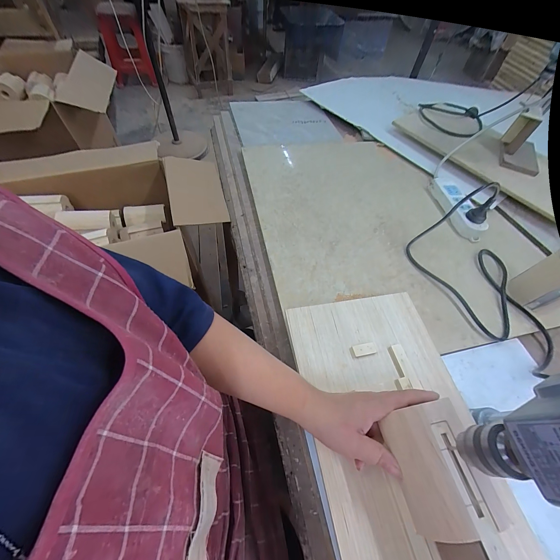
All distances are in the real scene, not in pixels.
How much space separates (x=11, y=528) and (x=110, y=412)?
0.160 feet

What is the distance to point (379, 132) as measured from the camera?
1.320 m

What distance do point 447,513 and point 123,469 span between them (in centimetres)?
25.4

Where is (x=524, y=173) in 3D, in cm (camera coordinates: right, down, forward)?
(59.3, -25.7, 60.9)

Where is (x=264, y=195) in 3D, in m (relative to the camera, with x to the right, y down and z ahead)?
(-0.034, -0.189, 0.562)

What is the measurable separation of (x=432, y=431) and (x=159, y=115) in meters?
2.501

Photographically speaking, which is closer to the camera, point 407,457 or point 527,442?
point 527,442

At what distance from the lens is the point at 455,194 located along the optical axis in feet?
1.860

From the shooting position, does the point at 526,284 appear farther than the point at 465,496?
Yes

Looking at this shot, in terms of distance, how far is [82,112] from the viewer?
821 mm

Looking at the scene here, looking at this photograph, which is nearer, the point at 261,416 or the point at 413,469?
the point at 413,469

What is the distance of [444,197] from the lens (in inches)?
22.49

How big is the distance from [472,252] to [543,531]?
421 millimetres

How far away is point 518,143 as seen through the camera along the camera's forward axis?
0.610 m

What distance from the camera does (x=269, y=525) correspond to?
35.9 cm

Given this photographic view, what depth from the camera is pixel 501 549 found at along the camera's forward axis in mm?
198

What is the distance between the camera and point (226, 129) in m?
0.770

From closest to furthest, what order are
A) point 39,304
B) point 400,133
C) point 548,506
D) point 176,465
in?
point 39,304, point 176,465, point 548,506, point 400,133

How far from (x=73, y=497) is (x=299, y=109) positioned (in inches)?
36.31

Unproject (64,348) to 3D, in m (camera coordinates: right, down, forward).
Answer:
(-0.120, 0.038, 0.140)

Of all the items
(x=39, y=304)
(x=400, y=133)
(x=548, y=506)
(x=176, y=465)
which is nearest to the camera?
(x=39, y=304)

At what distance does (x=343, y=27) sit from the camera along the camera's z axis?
6.072 ft

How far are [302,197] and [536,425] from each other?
510 millimetres
